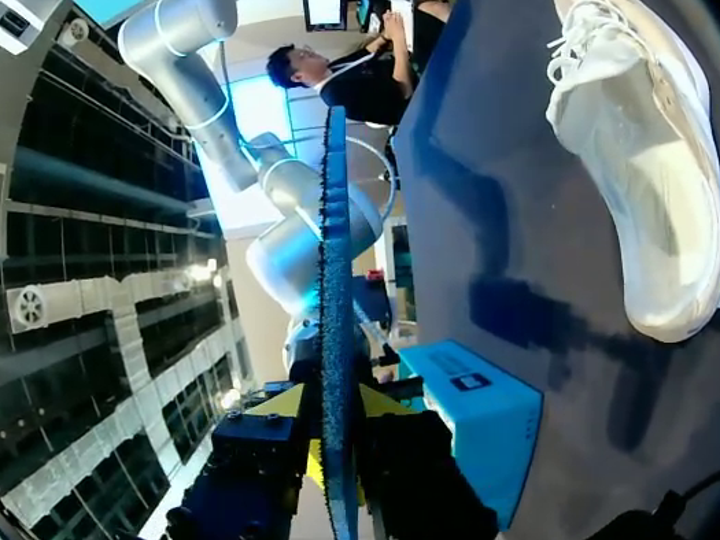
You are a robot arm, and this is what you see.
Q: In this picture, how far from the camera is the point at 549,443? Round it.
A: 0.3 m.
Q: Give an estimate of the distance between the point at 549,443 and the point at 177,136.
[1] 6.8 m
[2] 4.6 m
A: [1]
Q: What's the depth to the point at 177,136?
[1] 9.4 m
[2] 4.8 m
[3] 2.4 m
A: [2]
Q: What distance is the point at 172,161 from the camera at?
[1] 2.8 m
[2] 4.8 m
A: [2]
Q: Find the distance between the point at 362,272 and the camera.
[1] 1.3 m
[2] 2.3 m
A: [2]
